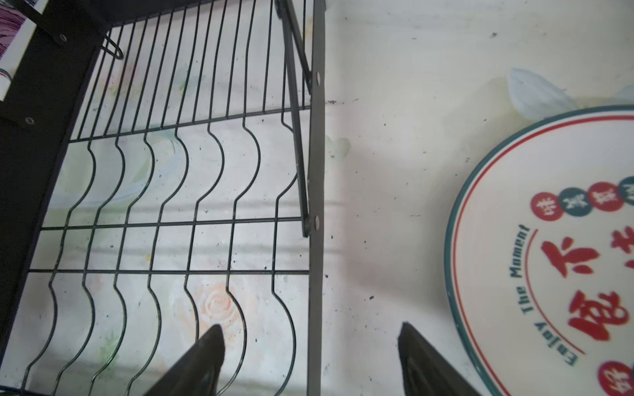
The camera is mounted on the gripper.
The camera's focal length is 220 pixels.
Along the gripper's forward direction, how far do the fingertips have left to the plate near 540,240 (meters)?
0.057 m
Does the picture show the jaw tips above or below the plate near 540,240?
below
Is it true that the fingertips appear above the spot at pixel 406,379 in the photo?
yes
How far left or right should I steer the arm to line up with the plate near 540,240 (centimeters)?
right: 15.1 cm
